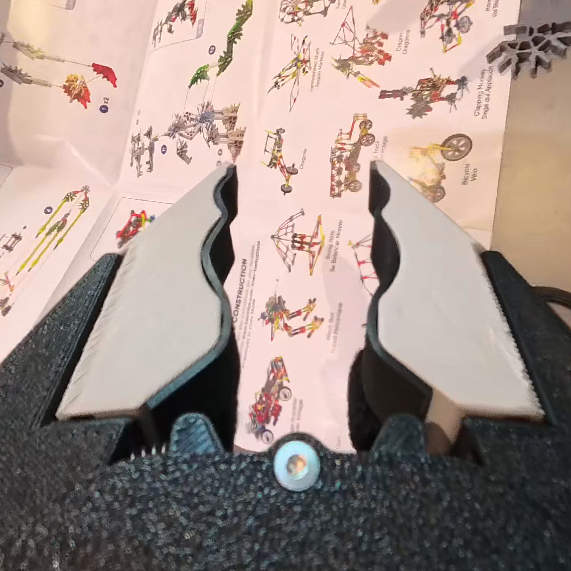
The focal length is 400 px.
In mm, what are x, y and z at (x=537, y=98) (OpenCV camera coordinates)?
(116, -86, 163)

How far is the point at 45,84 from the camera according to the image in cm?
31.2

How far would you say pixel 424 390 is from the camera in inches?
2.68

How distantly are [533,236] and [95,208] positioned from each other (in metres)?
0.311

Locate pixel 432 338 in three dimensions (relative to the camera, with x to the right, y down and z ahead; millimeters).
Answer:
(27, 8, 74)

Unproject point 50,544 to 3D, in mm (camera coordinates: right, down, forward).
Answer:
(-26, 27, 53)

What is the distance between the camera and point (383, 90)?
0.199 m

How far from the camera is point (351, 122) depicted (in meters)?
0.208

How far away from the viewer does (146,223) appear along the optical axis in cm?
30.9

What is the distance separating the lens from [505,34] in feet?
0.553

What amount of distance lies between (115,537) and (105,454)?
0.52 inches

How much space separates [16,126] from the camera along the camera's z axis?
32.0 centimetres

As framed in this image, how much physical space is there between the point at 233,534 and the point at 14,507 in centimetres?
2.9

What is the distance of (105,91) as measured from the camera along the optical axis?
315 millimetres

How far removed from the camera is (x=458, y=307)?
3.11 inches
